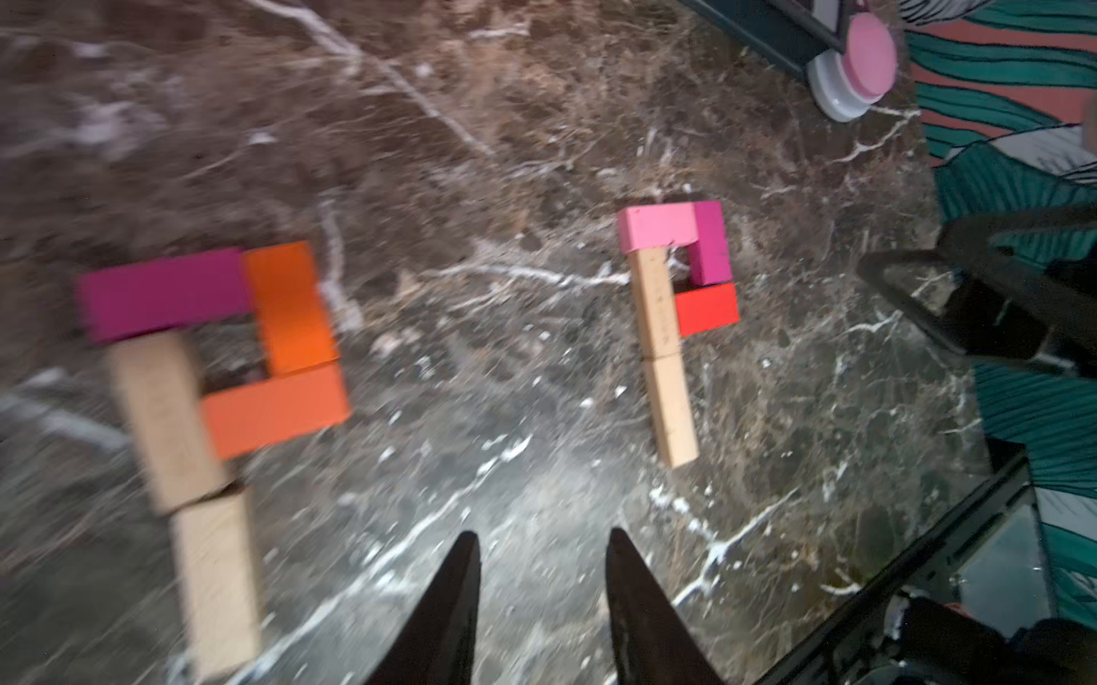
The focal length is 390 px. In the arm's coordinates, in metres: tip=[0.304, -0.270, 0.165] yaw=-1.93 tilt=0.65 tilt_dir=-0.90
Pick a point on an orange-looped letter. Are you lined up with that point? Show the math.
Orange-looped letter: at (160, 414)
Going straight down, the gripper lands at: (447, 439)
Error right in the picture ~ -0.132 m
Error up in the picture ~ 0.022 m
Picture right, in the arm's axes = (cos(yaw), sin(yaw)) = (cos(-1.93), sin(-1.93)) = (-0.352, -0.936)
Picture up, in the arm's axes = (-sin(yaw), cos(yaw)) = (0.936, -0.352)
Move = error right * picture right + error up * picture up = -0.132 * (-0.352, -0.936) + 0.022 * (0.936, -0.352) = (0.067, 0.116) m
Goal = tip + move = (0.304, -0.270) + (0.067, 0.116) = (0.371, -0.154) m
Distance to move = sqrt(0.067**2 + 0.116**2) = 0.134 m
Lined up (within 0.02 m)? 0.134 >= 0.02, so no
